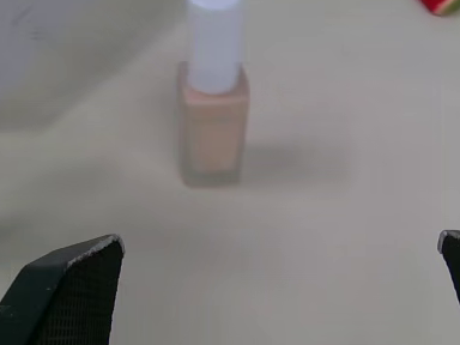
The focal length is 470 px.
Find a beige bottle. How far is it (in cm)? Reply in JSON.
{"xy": [212, 80], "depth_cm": 21.7}
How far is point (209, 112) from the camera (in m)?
0.226
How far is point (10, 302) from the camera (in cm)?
6.5
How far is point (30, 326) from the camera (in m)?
0.062
